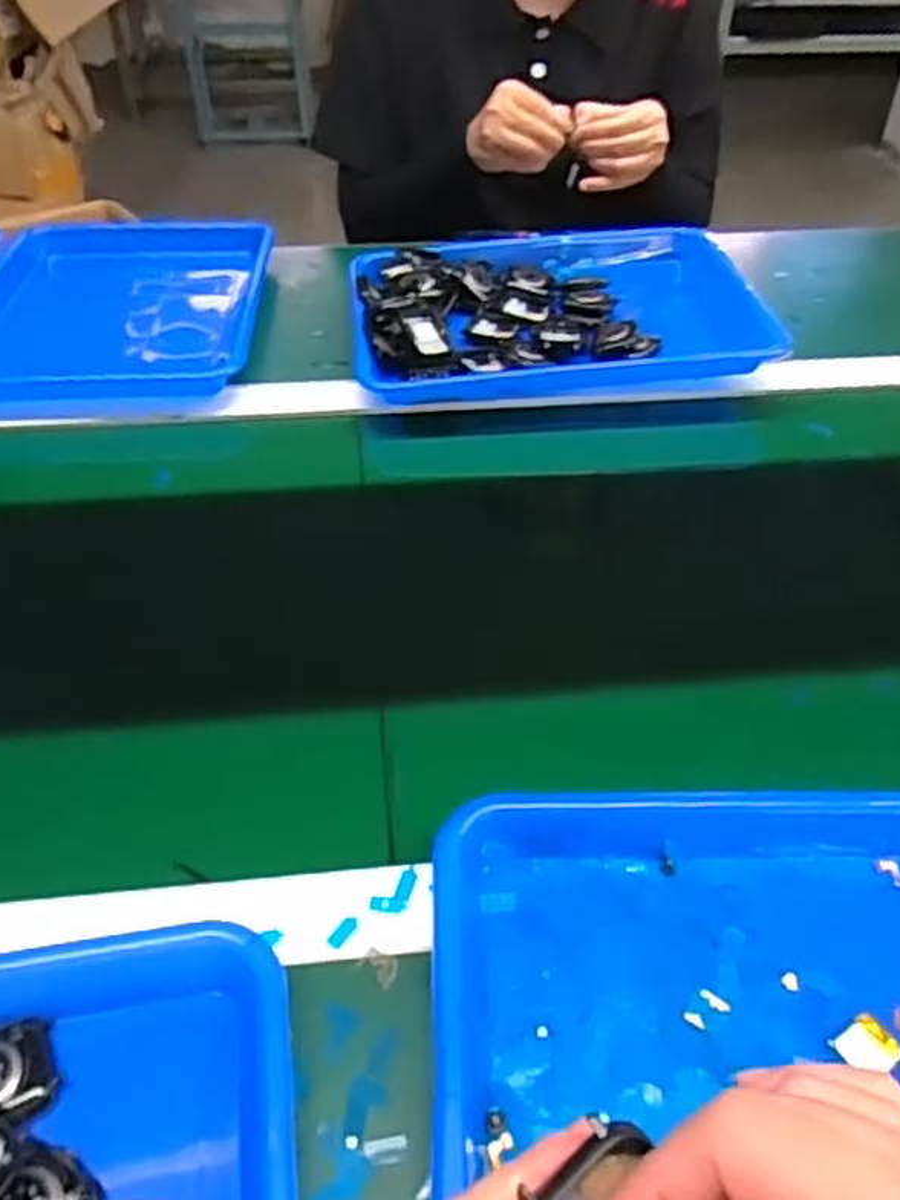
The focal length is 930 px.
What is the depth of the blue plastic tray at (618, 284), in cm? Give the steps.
Edge pixels: (352, 342), (778, 317)
True span ≈ 37.5 cm
Span in the image = √((778 − 352)² + (342 − 317)²) = 427 px
Depth = focal length × true span / span in the image = 930 × 37.5 / 427 = 81.7 cm
